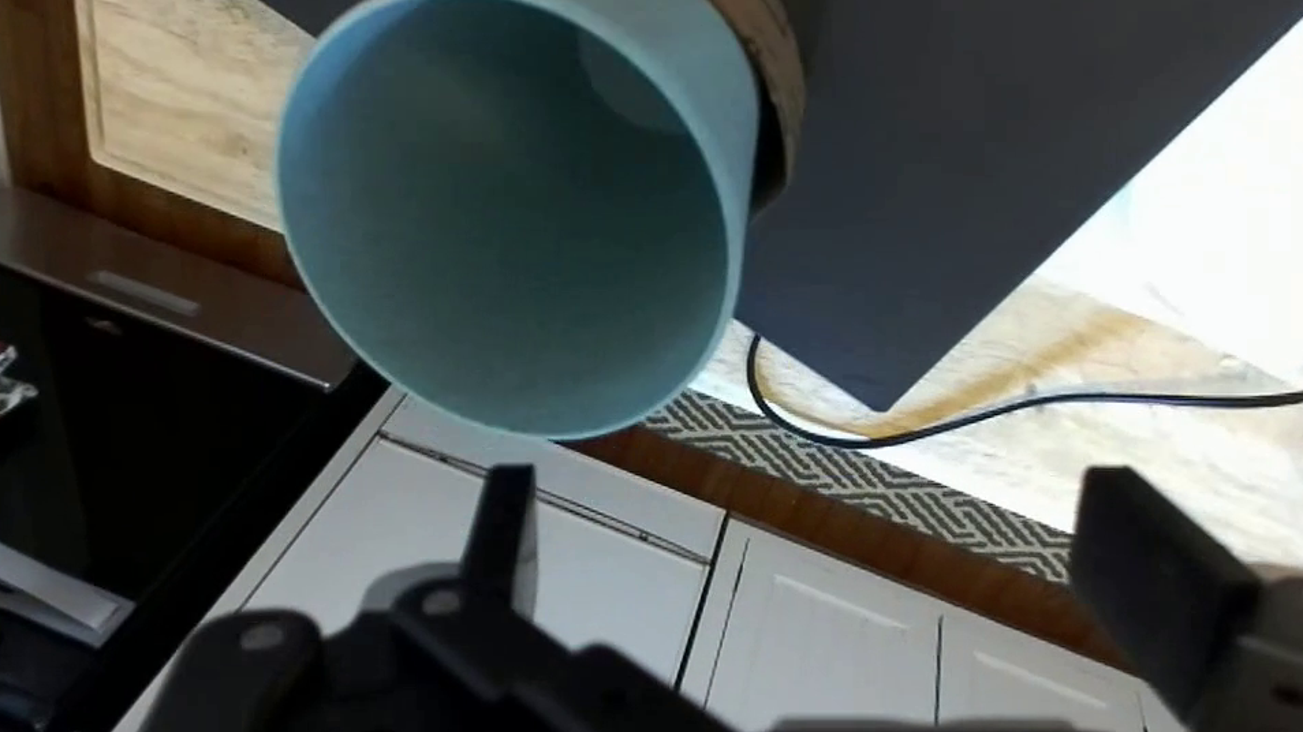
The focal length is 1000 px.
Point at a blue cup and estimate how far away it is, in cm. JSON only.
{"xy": [519, 127], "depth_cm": 24.8}
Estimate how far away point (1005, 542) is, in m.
1.481
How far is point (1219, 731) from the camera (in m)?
0.086
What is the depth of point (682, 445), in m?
1.526
